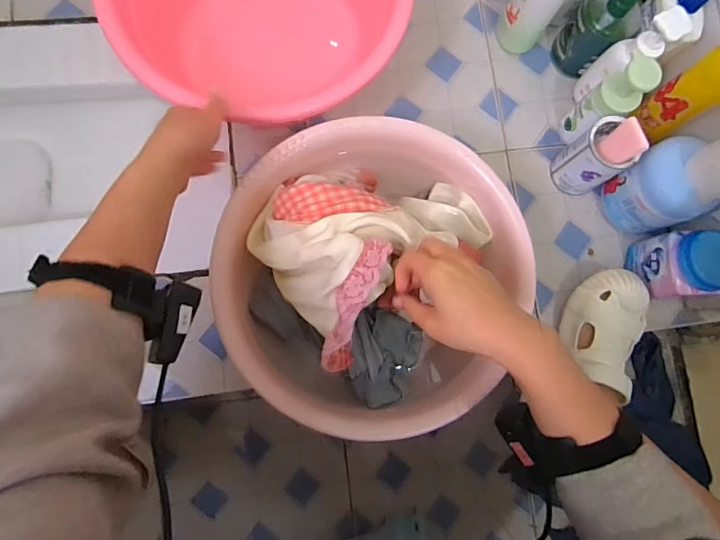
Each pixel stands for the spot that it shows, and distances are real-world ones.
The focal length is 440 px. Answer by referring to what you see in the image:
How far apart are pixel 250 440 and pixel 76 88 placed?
0.622 meters

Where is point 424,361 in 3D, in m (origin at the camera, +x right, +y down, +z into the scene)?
(0.083, 0.117, 0.566)

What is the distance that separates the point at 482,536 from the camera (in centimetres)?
72.2

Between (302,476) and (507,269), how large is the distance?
467mm

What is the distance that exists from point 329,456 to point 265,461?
10.7 cm

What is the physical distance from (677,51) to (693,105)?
112mm

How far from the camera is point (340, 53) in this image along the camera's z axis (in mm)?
667

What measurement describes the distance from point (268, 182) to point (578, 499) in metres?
0.438

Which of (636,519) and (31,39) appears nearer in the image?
(636,519)

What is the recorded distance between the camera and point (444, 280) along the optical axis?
39.0 cm

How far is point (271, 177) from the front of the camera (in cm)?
52.7

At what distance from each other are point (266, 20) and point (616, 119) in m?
0.502

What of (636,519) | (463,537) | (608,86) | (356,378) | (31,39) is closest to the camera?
(636,519)

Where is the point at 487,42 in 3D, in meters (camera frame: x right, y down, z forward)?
(0.198, -0.354, 0.685)

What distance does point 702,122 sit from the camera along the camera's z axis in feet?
1.896

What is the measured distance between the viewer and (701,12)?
0.561m

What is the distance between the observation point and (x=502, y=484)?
0.732 m

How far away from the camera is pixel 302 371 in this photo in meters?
0.518

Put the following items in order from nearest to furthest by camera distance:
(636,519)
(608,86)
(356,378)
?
(636,519)
(356,378)
(608,86)

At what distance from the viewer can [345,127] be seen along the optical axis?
523 mm

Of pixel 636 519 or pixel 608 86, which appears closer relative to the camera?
pixel 636 519

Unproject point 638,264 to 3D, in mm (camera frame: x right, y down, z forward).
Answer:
(394, -8, 619)

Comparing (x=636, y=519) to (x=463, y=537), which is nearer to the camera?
(x=636, y=519)
